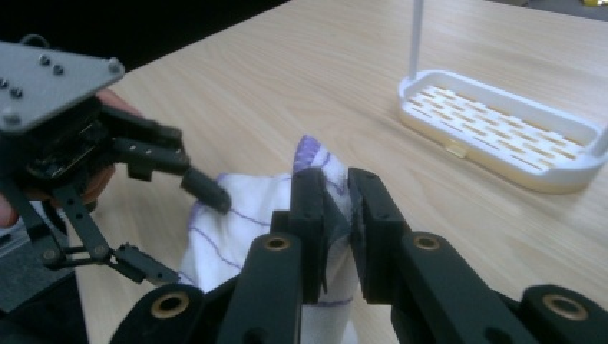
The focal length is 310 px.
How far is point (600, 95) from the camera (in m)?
0.286
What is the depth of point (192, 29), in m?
0.744
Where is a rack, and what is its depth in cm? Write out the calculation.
Location: (502, 135)
Edge pixels: (408, 58), (592, 181)
Apparent size = √((592 - 408)² + (181 - 58)²) = 221 px
Physical size ≈ 16.8 cm
Depth = focal length · physical size / apparent size = 310 · 16.8 / 221 = 23.6 cm
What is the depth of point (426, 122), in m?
0.277
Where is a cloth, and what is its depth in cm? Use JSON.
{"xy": [244, 215], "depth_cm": 23.3}
